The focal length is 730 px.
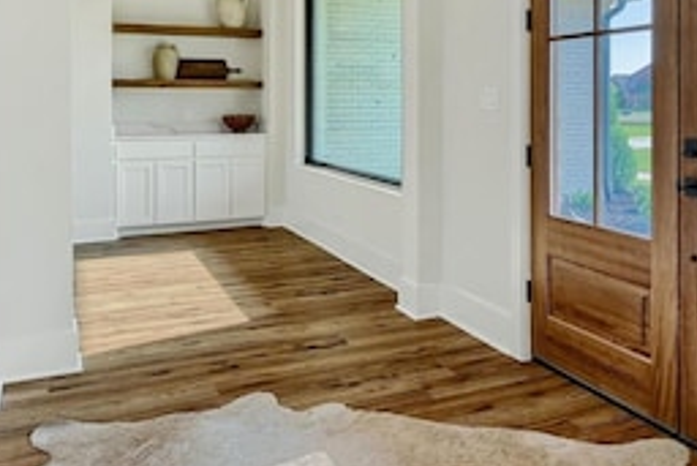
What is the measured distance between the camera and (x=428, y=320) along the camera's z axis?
4005mm

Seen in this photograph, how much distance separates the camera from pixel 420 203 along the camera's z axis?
156 inches

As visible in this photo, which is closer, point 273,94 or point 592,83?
point 592,83

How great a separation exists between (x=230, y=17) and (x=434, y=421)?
15.7 feet

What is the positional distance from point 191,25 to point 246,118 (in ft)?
3.22

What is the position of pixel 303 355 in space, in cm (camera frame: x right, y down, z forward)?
(-18, 52, 351)

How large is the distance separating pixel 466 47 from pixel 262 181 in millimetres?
3395

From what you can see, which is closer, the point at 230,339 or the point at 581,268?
the point at 581,268

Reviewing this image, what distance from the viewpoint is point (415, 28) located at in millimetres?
3796

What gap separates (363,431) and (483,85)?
66.9 inches

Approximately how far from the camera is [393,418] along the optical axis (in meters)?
2.84

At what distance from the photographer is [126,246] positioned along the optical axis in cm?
598

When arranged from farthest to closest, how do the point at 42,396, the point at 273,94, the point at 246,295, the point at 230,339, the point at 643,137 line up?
1. the point at 273,94
2. the point at 246,295
3. the point at 230,339
4. the point at 42,396
5. the point at 643,137

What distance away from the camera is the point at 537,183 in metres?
3.23

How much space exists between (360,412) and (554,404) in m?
0.75

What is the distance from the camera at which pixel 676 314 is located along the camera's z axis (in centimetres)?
252

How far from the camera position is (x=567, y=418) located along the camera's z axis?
282 centimetres

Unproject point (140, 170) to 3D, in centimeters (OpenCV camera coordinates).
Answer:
(-170, -57, 625)

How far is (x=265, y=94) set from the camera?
22.3 feet

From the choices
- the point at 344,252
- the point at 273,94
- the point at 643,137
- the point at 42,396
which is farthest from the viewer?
the point at 273,94

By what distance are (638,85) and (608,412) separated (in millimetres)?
1237

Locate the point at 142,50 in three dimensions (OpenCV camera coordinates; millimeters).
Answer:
(-1834, -1683, 6588)

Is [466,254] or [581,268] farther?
[466,254]
